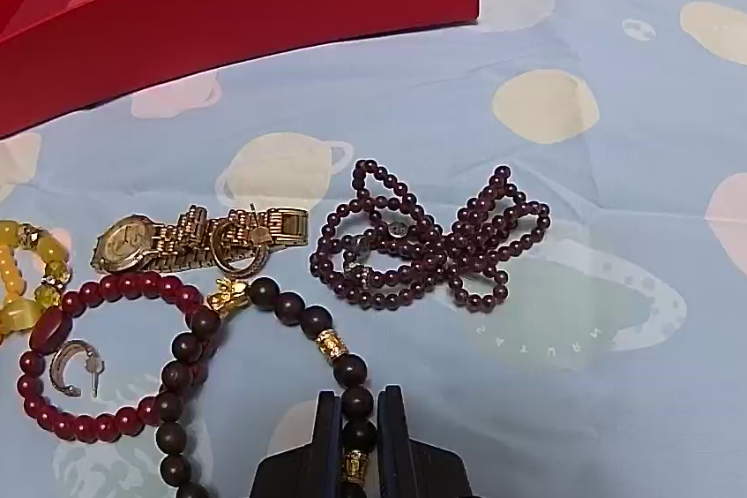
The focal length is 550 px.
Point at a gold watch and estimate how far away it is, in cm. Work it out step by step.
Location: (182, 238)
Endpoints: (199, 267), (201, 206)
Apparent size = sqrt((201 - 199)^2 + (267 - 206)^2) = 61 px
Real size: about 1.9 cm
Depth = focal length * real size / apparent size = 550 * 1.9 / 61 = 17.1 cm
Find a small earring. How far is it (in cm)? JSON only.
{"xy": [73, 366], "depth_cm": 14.8}
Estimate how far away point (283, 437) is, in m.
0.127
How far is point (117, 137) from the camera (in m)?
0.199
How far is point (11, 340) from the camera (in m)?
0.158
